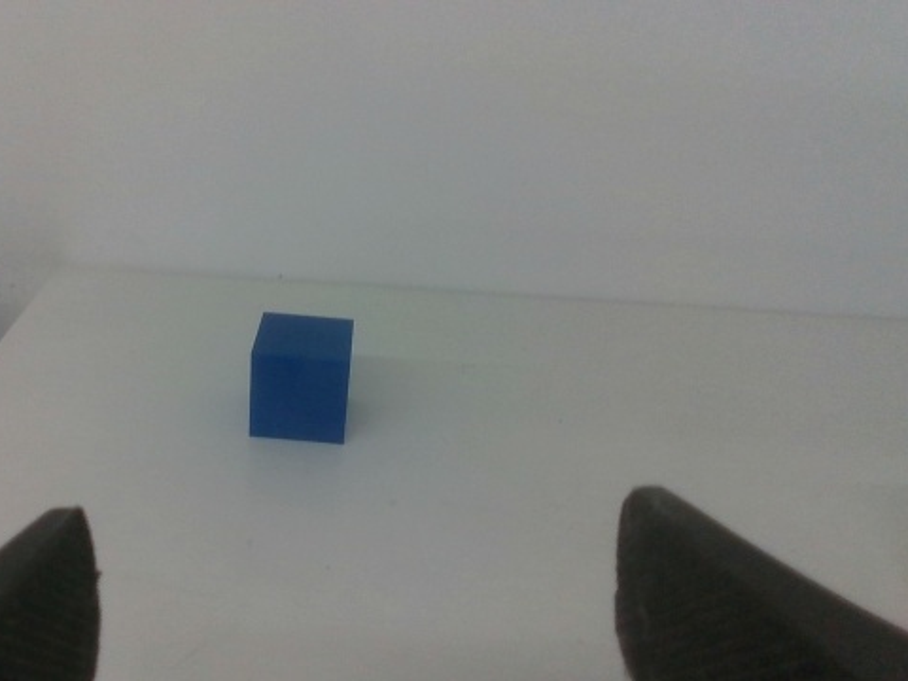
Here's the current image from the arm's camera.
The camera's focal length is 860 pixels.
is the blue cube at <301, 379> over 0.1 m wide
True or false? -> false
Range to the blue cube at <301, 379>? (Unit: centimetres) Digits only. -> 44.1
